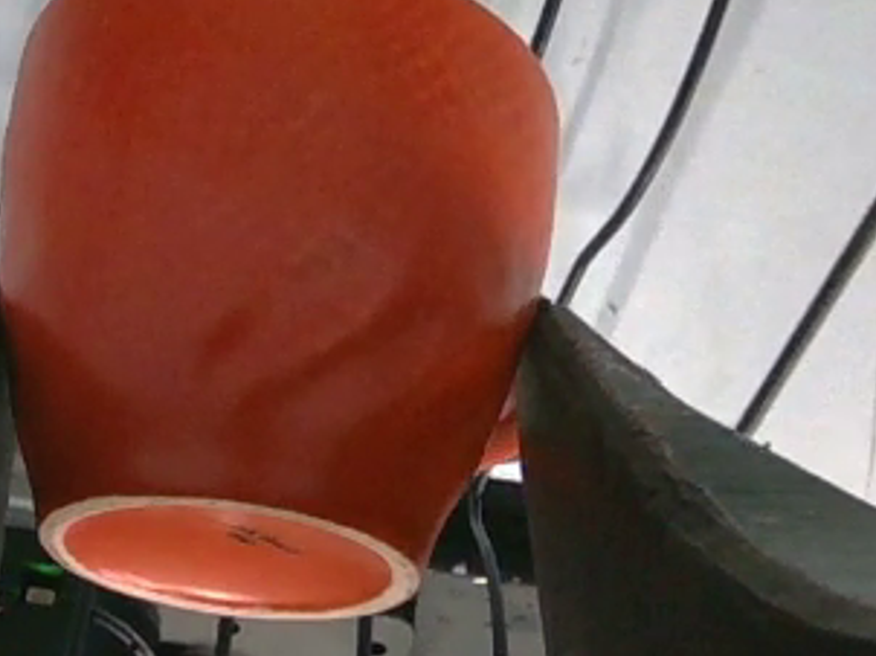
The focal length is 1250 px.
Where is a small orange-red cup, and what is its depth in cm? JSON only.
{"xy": [282, 132], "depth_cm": 11.7}
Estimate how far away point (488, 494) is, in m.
0.326
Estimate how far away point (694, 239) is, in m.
0.274
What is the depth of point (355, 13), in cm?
12.1
